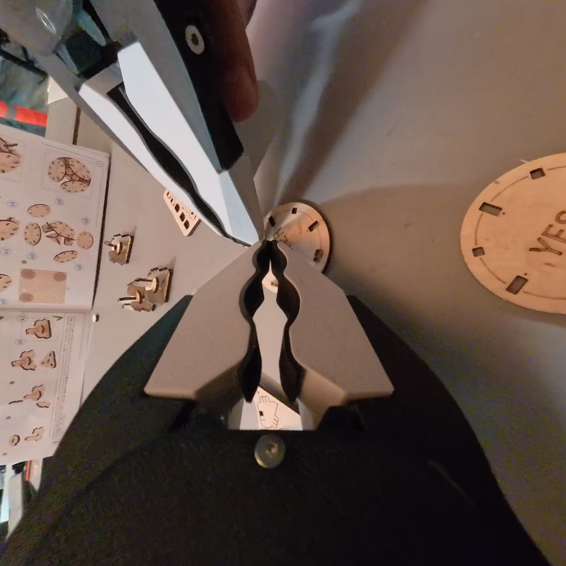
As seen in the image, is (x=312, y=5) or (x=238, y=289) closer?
(x=238, y=289)

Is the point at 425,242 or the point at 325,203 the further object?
the point at 325,203

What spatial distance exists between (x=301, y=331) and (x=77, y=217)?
314mm

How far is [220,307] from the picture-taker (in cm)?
9.1

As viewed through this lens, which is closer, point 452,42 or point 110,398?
point 110,398

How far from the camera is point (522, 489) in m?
0.093

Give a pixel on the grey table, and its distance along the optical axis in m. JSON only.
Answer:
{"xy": [433, 102], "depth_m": 0.110}

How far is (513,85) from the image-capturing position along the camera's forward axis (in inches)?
3.77

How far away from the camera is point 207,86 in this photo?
0.234 ft

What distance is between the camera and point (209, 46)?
0.220ft

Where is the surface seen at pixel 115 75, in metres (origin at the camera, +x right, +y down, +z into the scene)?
(-0.063, -0.078, 0.093)

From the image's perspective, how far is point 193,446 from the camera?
0.051m

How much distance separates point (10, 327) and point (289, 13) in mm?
372

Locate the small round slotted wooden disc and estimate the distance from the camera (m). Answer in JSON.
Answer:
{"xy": [300, 234], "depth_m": 0.143}

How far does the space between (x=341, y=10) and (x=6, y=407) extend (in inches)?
17.79

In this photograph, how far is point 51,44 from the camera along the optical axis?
0.079m

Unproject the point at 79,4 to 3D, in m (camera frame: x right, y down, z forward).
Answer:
(-0.053, -0.072, 0.063)

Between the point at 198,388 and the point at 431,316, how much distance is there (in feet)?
0.310

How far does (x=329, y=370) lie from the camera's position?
71 mm

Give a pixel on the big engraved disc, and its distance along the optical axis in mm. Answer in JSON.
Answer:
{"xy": [525, 234], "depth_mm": 92}
